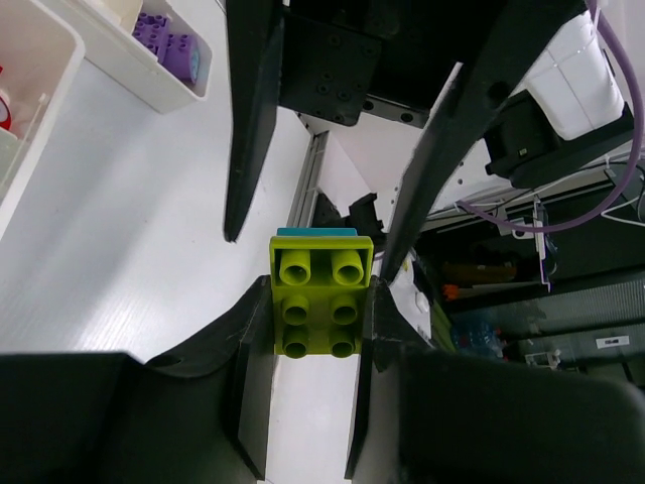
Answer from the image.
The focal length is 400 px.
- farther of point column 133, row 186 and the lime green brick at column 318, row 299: point column 133, row 186
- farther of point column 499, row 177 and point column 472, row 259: point column 472, row 259
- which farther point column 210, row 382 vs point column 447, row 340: point column 447, row 340
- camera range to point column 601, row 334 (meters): 4.08
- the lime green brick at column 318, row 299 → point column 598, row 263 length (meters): 4.58
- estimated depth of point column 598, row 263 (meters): 3.82
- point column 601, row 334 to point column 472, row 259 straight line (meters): 1.56
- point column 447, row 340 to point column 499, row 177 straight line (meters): 3.98
